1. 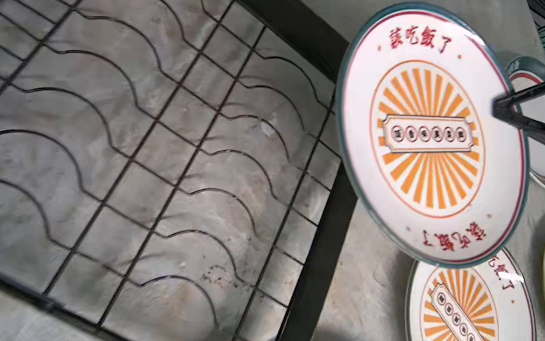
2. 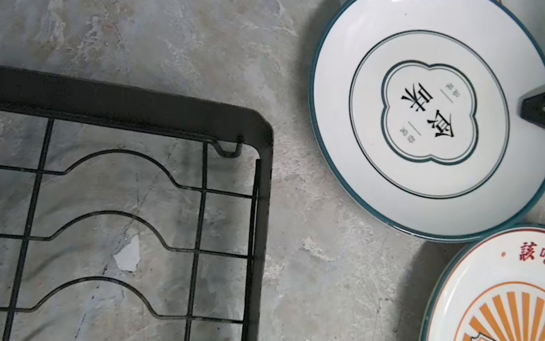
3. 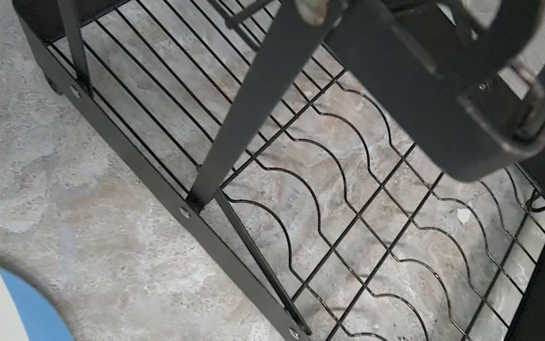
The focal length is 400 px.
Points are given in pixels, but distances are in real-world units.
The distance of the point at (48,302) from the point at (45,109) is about 4.9 inches.
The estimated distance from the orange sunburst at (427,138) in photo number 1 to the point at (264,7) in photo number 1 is 7.2 inches.
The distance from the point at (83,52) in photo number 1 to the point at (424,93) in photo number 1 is 10.4 inches.
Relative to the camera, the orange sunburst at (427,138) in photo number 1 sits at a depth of 12.0 inches.
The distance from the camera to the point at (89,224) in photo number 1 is 11.3 inches.
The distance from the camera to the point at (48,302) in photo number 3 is 10.4 inches.
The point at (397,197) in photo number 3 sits 13.5 inches from the camera.
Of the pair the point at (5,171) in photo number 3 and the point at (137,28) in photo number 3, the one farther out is the point at (137,28) in photo number 3.
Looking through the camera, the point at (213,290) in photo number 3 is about 11.4 inches away.
